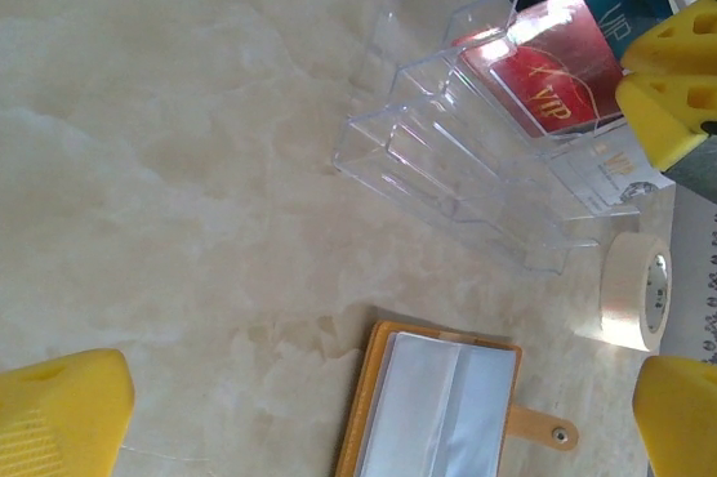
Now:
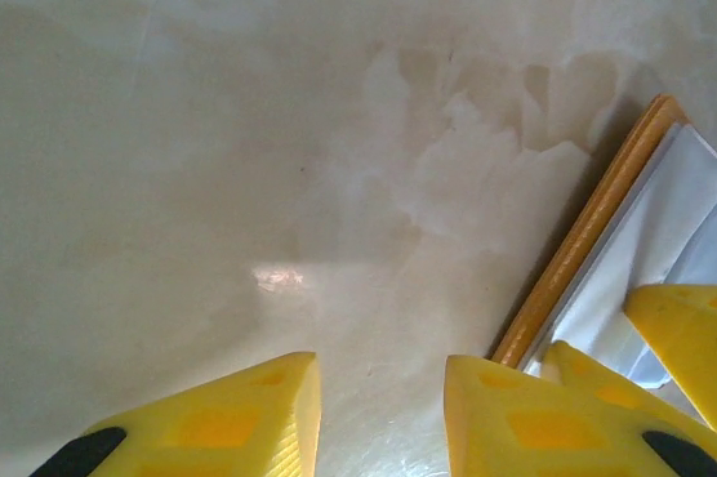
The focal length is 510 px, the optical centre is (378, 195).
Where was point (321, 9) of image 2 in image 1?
[208, 321]
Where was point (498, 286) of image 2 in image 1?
[330, 443]
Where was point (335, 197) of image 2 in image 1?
[222, 406]
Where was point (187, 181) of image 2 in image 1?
[150, 410]
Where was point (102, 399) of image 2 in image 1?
out of view
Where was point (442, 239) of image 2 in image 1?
[286, 418]
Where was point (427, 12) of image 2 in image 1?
[258, 309]
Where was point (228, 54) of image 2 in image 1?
[168, 350]
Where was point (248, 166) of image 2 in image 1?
[177, 398]
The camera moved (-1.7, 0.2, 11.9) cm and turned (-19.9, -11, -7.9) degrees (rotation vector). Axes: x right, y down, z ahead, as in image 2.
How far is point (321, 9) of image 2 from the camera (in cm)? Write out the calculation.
In image 1: (208, 321)
Lens distortion: small
With the camera's turn undone = (208, 321) rotated by (19.9, 11, 7.9) degrees = (311, 123)
Shift in y = 123 − 9 = 114 px
Pixels from centre = 123 − 195 = -72 px
Depth = (focal length × move down − pixels from centre × move ahead) ÷ shift = (510 × 0.2 − (-72) × 11.9) ÷ 114 = (102 − (-856.8)) ÷ 114 = 958.8 ÷ 114 = 8.4 cm
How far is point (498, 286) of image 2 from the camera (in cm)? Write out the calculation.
In image 1: (330, 443)
Lens distortion: small
With the camera's turn undone = (330, 443) rotated by (19.9, 11, 7.9) degrees = (410, 247)
Shift in x = 410 − 498 = -88 px
Pixels from centre = 410 − 378 = 32 px
Depth = (focal length × move right − pixels from centre × move ahead) ÷ shift = (510 × (-1.7) − 32 × 11.9) ÷ (-88) = (-867 − 380.8) ÷ (-88) = -1247.8 ÷ (-88) = 14.2 cm
